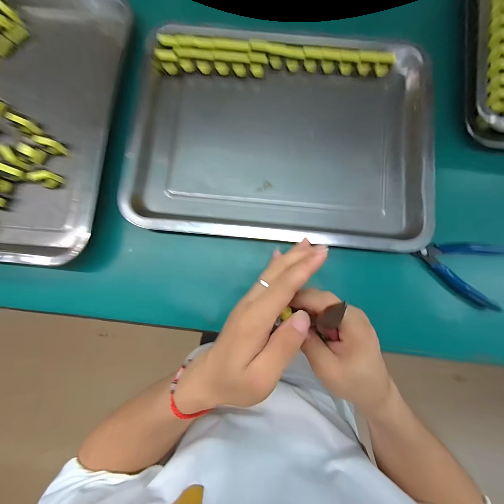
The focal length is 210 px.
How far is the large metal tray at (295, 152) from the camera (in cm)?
29.0
